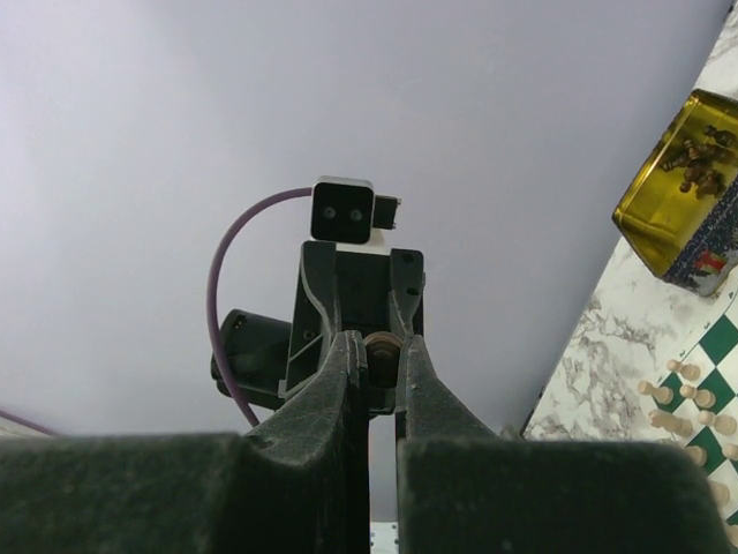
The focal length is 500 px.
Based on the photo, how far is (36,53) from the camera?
705 mm

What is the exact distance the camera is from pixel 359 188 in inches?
13.52

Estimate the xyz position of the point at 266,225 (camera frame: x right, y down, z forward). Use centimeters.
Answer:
(-14.7, -7.5, 74.3)

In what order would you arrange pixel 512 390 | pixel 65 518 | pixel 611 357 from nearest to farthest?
pixel 65 518
pixel 611 357
pixel 512 390

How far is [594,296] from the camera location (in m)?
0.68

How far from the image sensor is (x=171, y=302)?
2.571 feet

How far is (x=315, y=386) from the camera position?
101 millimetres

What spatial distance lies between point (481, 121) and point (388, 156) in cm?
14.1

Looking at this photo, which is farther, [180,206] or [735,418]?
[180,206]

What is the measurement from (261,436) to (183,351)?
0.78 metres

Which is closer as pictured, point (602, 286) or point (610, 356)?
point (610, 356)

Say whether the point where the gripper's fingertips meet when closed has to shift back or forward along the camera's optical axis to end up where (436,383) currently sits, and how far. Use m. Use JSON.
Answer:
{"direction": "back", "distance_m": 0.049}

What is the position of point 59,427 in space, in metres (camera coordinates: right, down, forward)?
(-0.500, 0.244, 0.842)

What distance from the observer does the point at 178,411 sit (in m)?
0.83

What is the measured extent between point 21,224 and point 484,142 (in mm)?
686

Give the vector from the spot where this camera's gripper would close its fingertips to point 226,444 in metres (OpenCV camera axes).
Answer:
(-0.016, -0.008, -0.115)

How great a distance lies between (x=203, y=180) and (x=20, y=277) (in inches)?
12.66

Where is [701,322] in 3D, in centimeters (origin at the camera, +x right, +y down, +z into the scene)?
(32.4, 4.4, 46.1)

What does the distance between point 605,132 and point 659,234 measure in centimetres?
21.7

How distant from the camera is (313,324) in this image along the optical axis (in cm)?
29.7

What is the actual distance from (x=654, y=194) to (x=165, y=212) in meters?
0.67

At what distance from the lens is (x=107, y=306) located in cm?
78.9

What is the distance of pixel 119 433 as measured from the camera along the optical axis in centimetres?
84.0

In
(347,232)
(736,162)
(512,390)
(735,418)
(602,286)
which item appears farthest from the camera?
(512,390)

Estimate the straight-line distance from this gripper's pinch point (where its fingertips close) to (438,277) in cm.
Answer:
61.5

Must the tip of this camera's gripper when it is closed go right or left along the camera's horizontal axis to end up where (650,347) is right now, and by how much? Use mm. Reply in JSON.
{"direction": "right", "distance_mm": 303}

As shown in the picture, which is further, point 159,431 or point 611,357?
point 159,431
